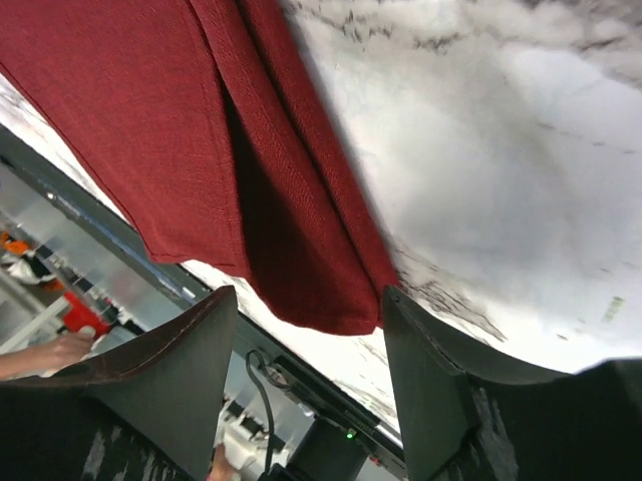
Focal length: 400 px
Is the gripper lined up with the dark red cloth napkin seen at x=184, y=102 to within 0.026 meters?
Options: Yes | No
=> No
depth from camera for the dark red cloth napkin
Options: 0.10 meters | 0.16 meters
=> 0.16 meters
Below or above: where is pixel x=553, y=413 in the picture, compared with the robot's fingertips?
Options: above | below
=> below
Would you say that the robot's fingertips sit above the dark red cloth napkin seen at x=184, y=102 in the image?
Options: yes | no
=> no
